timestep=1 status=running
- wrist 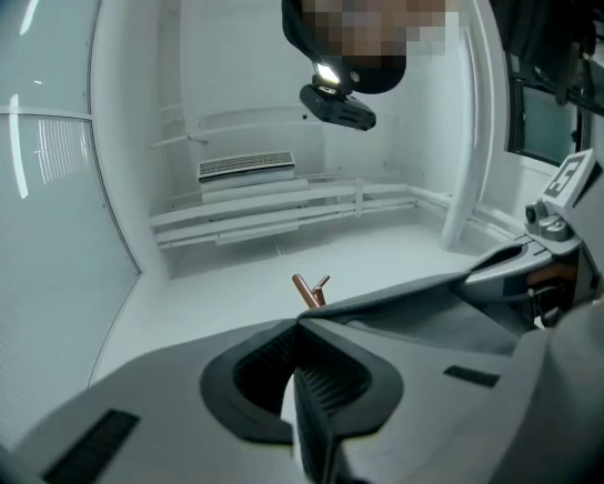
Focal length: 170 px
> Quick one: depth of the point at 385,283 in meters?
1.13
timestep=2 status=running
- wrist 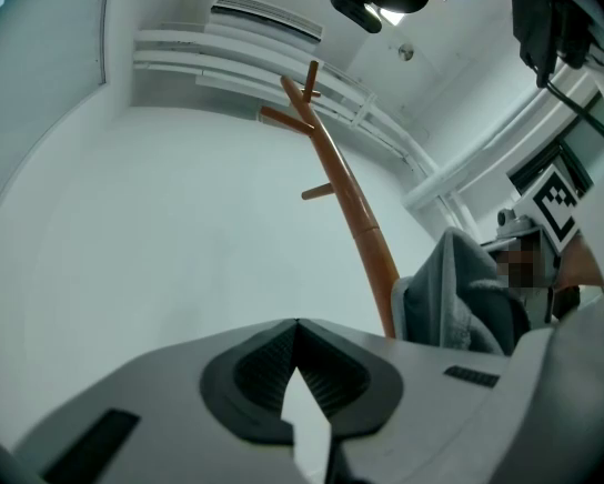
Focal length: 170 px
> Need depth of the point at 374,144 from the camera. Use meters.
1.82
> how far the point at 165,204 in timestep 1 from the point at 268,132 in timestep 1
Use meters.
1.22
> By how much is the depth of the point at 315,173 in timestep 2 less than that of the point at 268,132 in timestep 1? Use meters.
0.41
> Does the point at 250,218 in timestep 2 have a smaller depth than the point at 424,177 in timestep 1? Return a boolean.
True
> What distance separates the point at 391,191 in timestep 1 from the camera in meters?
1.80
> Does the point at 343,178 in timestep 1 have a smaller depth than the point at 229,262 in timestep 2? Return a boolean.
False
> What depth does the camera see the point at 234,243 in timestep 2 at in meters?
0.65
